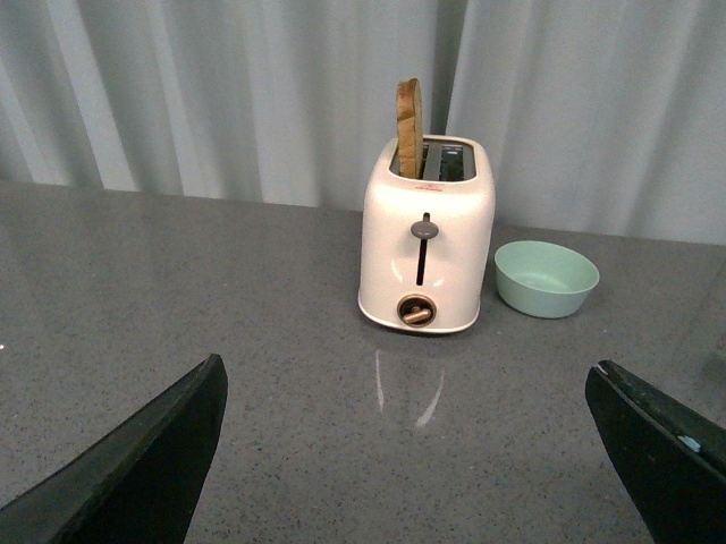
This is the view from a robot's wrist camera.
Input: Look at the cream two-slot toaster: is the mint-green bowl @ (546,280) to its left or its right in the photo?
Output: Right
Input: For grasp planning: is the width of the mint-green bowl @ (546,280) less than 60 mm? (Y/N)
Output: N
Input: Does the cream two-slot toaster measure more than 200 mm in width? (Y/N)
Output: N
Input: compared to the mint-green bowl @ (546,280), is the cream two-slot toaster farther from or closer to the camera?
Output: Closer
